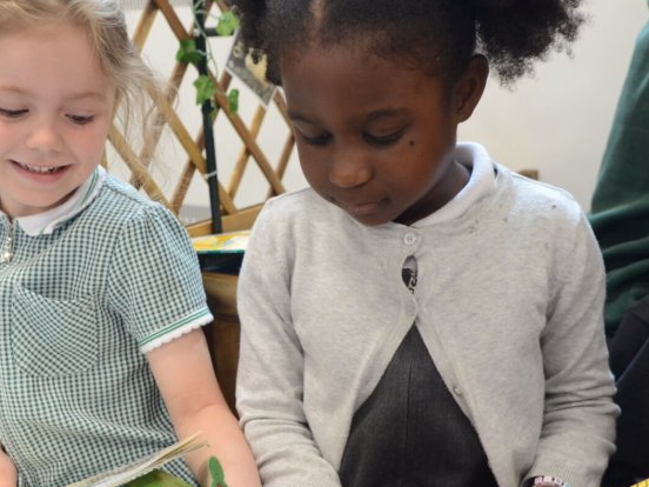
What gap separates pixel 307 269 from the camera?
75 centimetres

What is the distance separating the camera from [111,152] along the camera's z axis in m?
1.27

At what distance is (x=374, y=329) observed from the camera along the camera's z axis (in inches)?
28.7

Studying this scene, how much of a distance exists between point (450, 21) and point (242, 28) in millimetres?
181

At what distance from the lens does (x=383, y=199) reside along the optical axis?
680 millimetres

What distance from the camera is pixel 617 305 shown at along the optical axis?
0.99 metres

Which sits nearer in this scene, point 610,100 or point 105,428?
point 105,428

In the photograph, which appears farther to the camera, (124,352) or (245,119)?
(245,119)

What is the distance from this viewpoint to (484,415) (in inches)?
28.1

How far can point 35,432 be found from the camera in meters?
0.78

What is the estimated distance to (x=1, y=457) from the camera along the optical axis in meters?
0.83

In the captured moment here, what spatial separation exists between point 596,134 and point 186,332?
3.13 ft

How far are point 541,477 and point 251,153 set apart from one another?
770mm

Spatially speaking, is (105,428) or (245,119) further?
(245,119)

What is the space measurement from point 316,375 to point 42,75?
12.4 inches

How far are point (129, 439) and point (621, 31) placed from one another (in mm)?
998

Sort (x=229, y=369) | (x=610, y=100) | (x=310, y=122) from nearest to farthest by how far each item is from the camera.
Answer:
(x=310, y=122) < (x=229, y=369) < (x=610, y=100)

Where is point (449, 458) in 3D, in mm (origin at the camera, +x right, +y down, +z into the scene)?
(98, 168, 742)

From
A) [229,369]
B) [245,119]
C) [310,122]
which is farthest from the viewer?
[245,119]

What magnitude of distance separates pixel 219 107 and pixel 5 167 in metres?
0.51

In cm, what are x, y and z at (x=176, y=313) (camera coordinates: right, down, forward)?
(-12, 6, 75)

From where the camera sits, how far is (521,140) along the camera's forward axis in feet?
5.15

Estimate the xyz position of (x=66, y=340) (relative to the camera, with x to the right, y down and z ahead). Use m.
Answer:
(-0.21, 0.08, 0.77)
